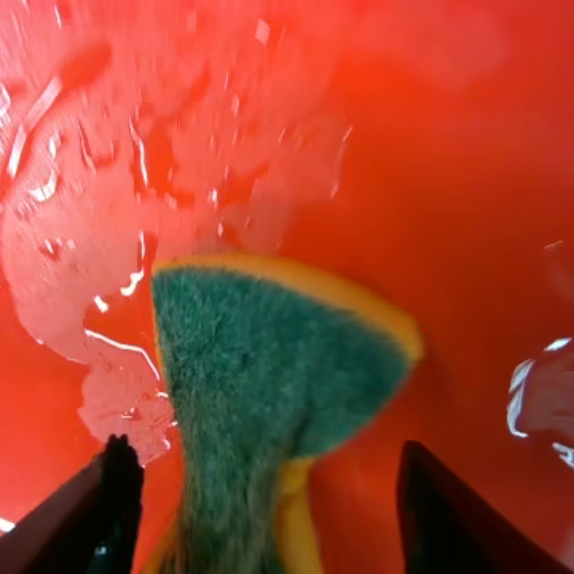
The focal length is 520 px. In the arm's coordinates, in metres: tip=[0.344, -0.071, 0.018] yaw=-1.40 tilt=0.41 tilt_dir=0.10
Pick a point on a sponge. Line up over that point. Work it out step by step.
Sponge: at (290, 351)
Going straight down, the gripper lands at: (263, 472)
Error right in the image ≈ 0.005 m
Error up in the image ≈ 0.022 m
Image right, in the arm's axes = (cos(yaw), sin(yaw)) = (cos(-1.40), sin(-1.40)) = (0.170, -0.985)
Image up, in the arm's axes = (-sin(yaw), cos(yaw)) = (0.985, 0.170)
Move = error right × image right + error up × image up = 0.005 × (0.170, -0.985) + 0.022 × (0.985, 0.170) = (0.023, -0.001) m
New position = tip + move = (0.344, -0.071) + (0.023, -0.001) = (0.367, -0.072) m
Distance to move = √(0.023² + (-0.001)²) = 0.023 m
Lined up to begin with (within 0.02 m)? 0.023 ≥ 0.02, so no
